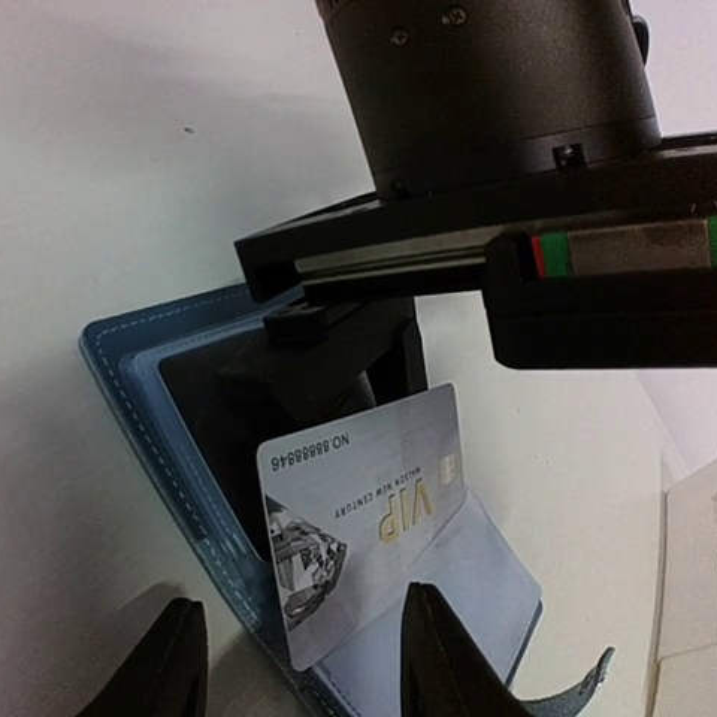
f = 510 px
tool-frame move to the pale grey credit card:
Right by 0.02 m, then up by 0.01 m, then forward by 0.03 m
